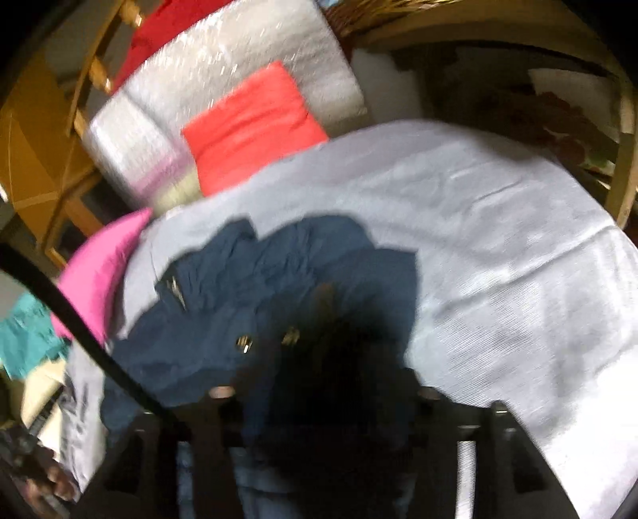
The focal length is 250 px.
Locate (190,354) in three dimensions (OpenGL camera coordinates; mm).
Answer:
(-114, -63, -182)

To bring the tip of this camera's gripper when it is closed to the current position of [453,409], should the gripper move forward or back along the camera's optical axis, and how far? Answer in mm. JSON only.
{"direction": "back", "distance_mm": 63}

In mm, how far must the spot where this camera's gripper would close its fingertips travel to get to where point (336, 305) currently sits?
42

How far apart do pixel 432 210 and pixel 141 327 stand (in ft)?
1.51

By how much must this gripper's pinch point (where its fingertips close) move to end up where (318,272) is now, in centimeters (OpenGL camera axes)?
(-0.5, 4.4, -7.6)

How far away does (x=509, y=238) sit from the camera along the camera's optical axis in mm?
180

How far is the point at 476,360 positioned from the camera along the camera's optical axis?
144mm

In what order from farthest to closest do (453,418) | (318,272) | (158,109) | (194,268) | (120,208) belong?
(120,208), (158,109), (194,268), (318,272), (453,418)

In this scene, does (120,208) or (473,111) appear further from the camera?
(120,208)

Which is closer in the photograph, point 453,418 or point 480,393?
point 453,418

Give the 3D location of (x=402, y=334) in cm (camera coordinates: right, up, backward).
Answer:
(5.1, -3.5, -15.1)

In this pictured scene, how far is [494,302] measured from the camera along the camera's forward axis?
0.518 ft

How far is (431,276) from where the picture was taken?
0.20 metres

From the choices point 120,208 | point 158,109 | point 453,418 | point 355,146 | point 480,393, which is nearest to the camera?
point 453,418

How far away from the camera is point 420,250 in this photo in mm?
215

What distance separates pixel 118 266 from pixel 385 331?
2.051 feet

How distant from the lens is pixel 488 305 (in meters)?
0.16

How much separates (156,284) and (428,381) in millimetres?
363

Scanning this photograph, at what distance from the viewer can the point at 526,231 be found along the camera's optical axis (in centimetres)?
17.4

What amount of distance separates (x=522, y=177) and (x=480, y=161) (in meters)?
0.07

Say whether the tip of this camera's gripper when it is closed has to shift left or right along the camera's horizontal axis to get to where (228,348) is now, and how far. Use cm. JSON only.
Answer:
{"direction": "left", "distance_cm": 7.5}

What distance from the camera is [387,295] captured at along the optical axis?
0.531ft

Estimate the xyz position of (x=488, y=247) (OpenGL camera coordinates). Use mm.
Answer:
(151, 31, -186)

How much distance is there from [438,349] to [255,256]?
20.4 centimetres

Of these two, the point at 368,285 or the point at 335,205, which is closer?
the point at 368,285

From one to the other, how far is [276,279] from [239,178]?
0.49 meters

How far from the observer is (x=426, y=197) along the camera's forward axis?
0.836 ft
